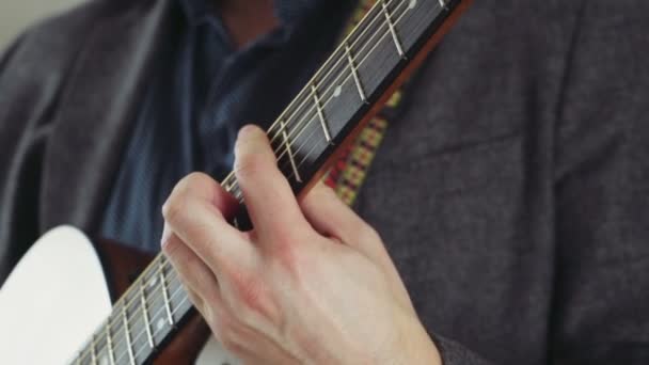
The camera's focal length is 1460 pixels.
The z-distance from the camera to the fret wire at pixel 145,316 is 42.9in.
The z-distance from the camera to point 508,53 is 50.2in.
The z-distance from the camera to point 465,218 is 49.4in.
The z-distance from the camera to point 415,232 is 50.0in.
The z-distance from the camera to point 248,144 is 38.8in.
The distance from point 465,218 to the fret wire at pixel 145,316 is 12.3in.
